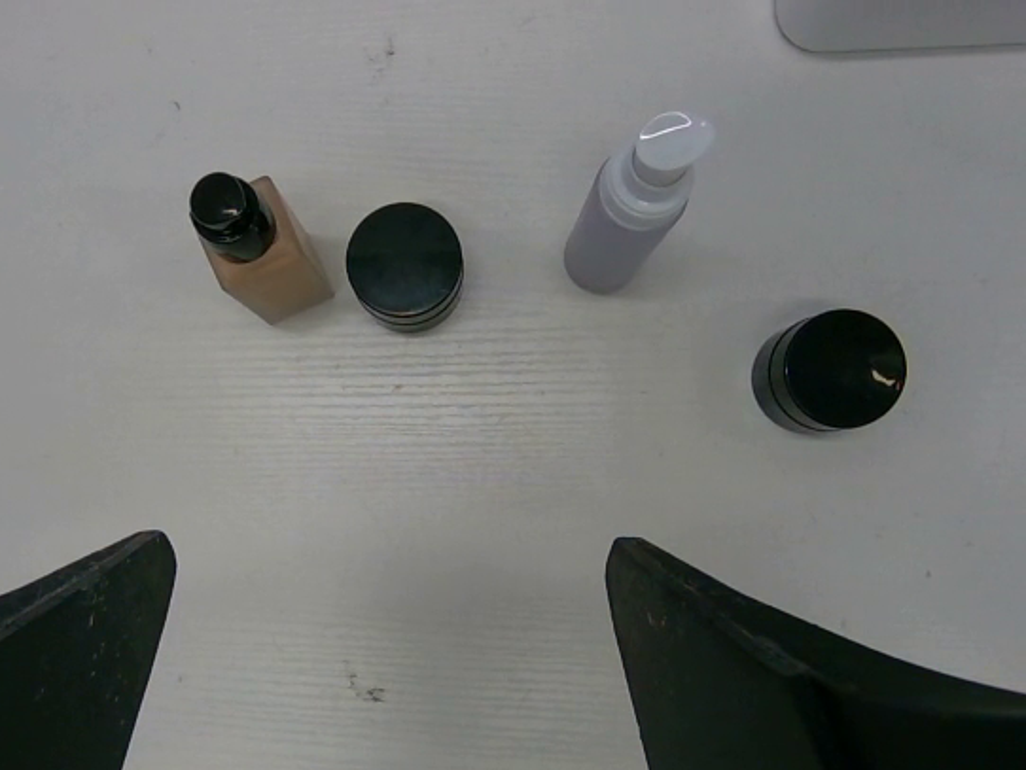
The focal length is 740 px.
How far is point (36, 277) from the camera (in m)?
0.321
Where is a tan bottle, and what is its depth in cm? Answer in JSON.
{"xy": [267, 250], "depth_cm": 24.5}
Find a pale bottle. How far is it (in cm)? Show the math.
Location: (633, 209)
Endpoints: (594, 180), (677, 221)
Size in the image = sqrt((677 - 594)^2 + (221 - 180)^2) = 93 px
Physical size ≈ 2.9 cm
Depth = focal length * physical size / size in the image = 740 * 2.9 / 93 = 23.1 cm
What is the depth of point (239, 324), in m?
0.315
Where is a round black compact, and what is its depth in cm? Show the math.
Location: (406, 265)
Endpoints: (347, 267), (462, 267)
Size in the image = 462 - 347 = 115 px
Physical size ≈ 4.4 cm
Depth = focal length * physical size / size in the image = 740 * 4.4 / 115 = 28.3 cm
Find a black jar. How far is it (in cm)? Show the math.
Location: (828, 373)
Endpoints: (811, 318), (847, 428)
Size in the image = sqrt((847 - 811)^2 + (428 - 318)^2) = 116 px
Physical size ≈ 4.2 cm
Depth = focal length * physical size / size in the image = 740 * 4.2 / 116 = 26.8 cm
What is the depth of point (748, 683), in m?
0.088
